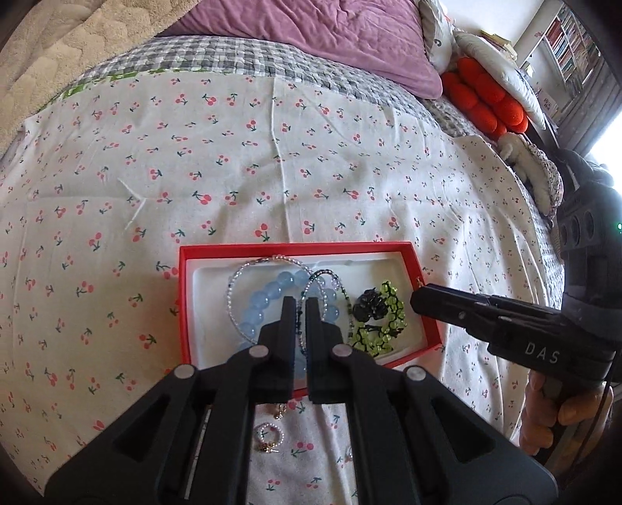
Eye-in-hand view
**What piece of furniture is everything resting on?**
Bed

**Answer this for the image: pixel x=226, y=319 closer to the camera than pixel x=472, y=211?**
Yep

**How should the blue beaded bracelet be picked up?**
Grip it gently by a few beads and lift slowly so it doesn't snag on the other bracelets.

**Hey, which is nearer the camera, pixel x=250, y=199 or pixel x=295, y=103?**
Pixel x=250, y=199

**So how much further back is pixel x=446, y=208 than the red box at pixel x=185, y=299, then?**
209 millimeters

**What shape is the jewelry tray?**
It is rectangular.

